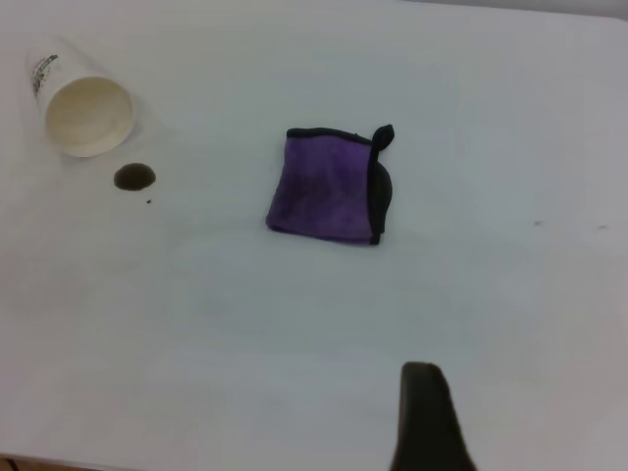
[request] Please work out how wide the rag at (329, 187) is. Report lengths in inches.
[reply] From the image, the width of the rag at (329, 187) is estimated at 4.3 inches.
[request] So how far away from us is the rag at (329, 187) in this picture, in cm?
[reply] Relative to the camera, the rag at (329, 187) sits at a depth of 57.9 centimeters.
